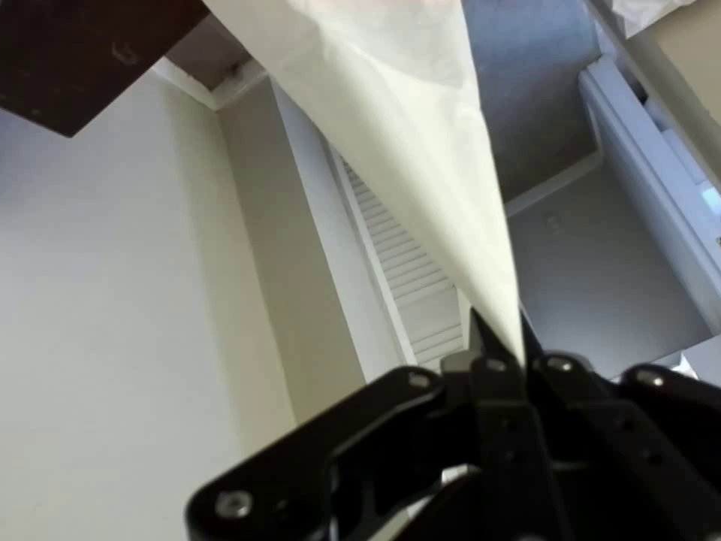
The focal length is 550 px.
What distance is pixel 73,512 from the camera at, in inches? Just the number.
32.2
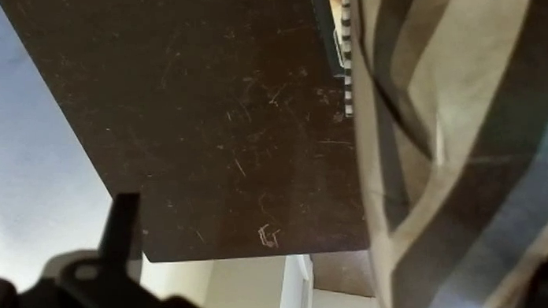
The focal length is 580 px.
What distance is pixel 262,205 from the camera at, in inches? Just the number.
23.8
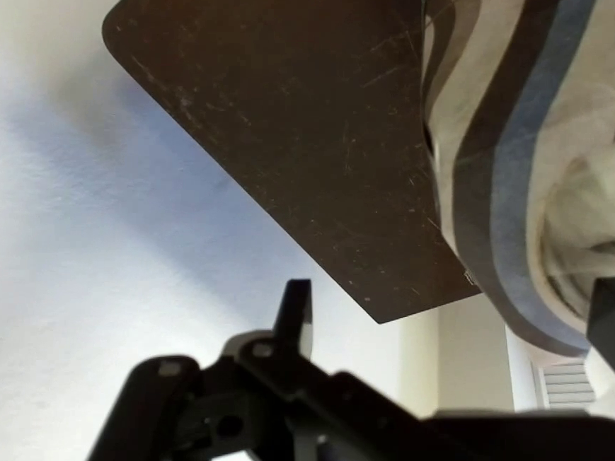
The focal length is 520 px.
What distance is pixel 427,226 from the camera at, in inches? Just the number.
22.5
